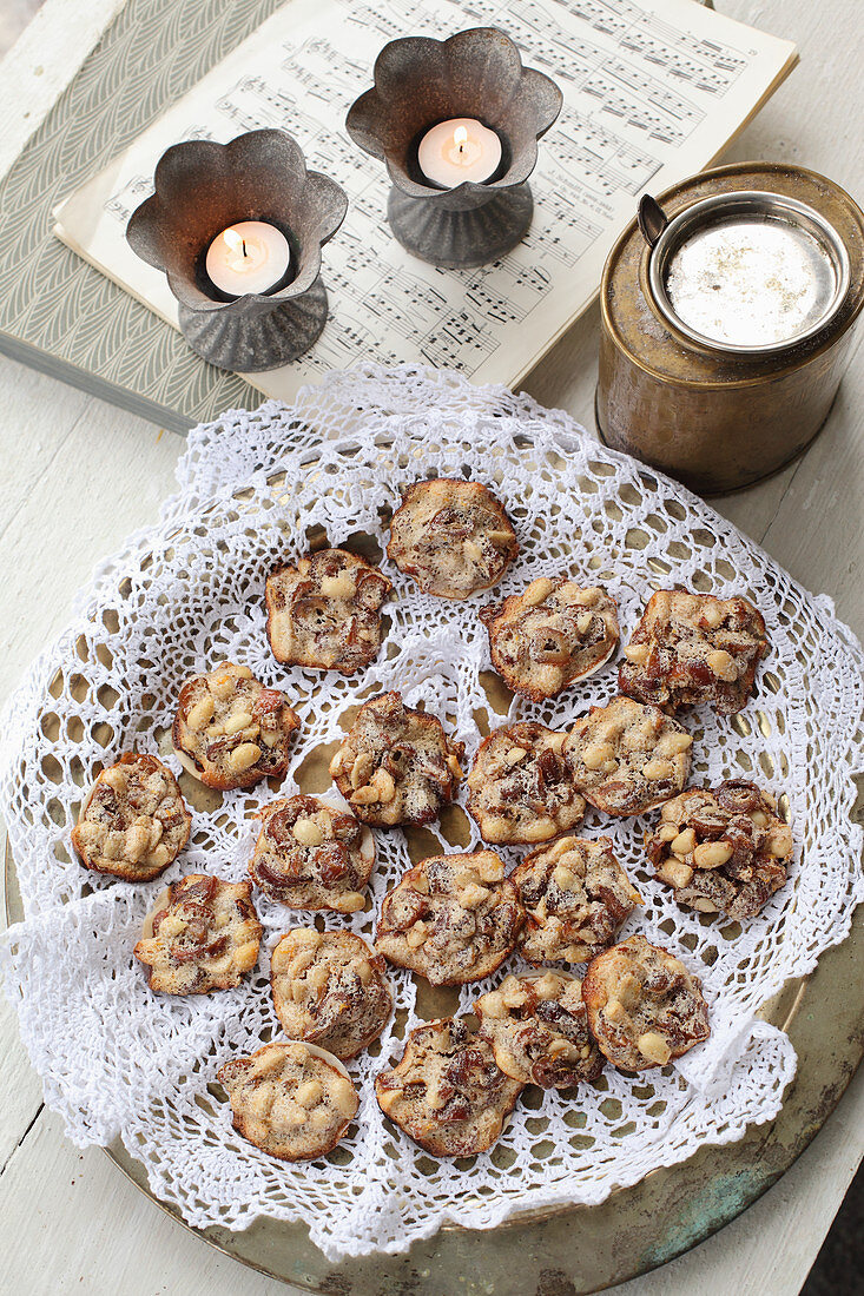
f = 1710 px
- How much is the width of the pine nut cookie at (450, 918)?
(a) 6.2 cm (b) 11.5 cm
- a
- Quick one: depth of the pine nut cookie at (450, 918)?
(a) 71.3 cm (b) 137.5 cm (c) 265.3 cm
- a
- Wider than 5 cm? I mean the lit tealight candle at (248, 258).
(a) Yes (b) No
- b
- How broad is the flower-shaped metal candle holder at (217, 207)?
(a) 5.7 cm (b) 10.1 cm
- b
